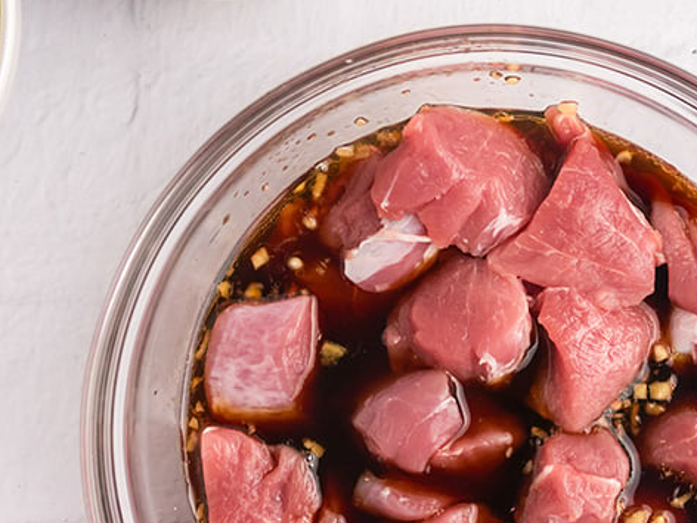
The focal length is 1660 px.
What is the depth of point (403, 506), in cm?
45.0
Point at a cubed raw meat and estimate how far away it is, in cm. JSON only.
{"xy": [253, 507], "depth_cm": 44.6}
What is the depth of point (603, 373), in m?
0.45
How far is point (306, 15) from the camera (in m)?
0.50
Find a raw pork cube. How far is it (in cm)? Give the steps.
Position in the image: (586, 234)
Edges: (567, 149), (607, 309)
Size in pixels = sqrt((607 - 567)^2 + (309 - 149)^2) = 165 px
Real size: about 4.5 cm
Depth = focal length * real size / size in pixels = 1660 * 4.5 / 165 = 45.3 cm
